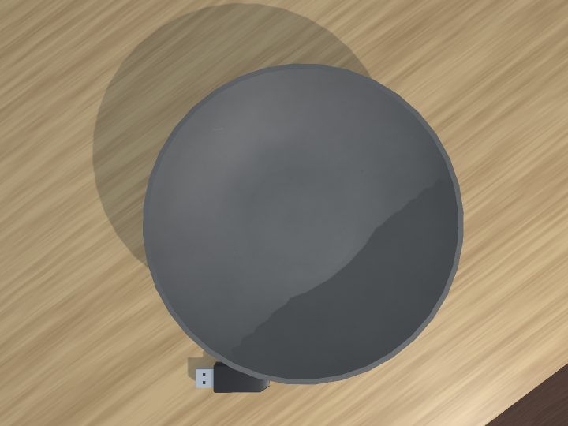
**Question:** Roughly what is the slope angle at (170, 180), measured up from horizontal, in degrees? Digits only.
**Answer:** 55

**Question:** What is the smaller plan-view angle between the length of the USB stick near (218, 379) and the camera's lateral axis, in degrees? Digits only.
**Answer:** 1

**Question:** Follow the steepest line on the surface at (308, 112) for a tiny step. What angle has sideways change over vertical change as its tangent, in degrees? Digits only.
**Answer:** 53

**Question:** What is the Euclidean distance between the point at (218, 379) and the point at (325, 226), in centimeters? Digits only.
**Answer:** 12.0

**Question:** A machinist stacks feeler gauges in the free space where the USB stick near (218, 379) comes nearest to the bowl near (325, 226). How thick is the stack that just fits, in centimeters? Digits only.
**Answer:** 2.1

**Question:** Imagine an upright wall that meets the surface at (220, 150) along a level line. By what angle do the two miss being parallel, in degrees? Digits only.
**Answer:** 54

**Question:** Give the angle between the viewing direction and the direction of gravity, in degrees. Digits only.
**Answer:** 1

